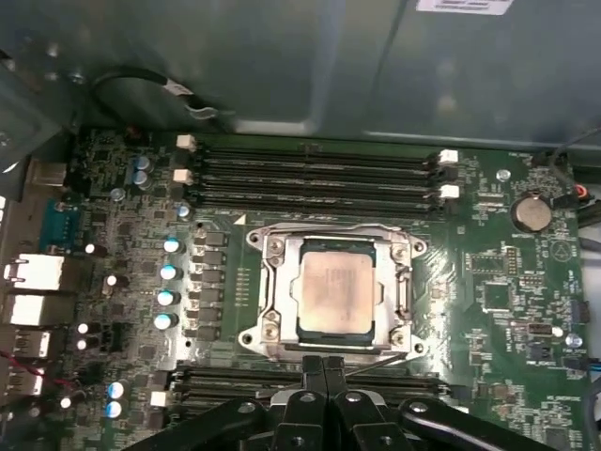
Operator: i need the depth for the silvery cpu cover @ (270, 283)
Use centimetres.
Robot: 20.4
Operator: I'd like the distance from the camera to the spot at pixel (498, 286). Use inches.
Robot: 8.3
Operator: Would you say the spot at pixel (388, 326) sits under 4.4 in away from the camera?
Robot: No
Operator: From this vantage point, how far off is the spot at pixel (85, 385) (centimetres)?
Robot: 18.8
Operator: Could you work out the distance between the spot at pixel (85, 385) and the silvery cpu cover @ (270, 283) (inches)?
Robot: 4.2
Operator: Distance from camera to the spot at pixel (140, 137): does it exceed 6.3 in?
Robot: Yes
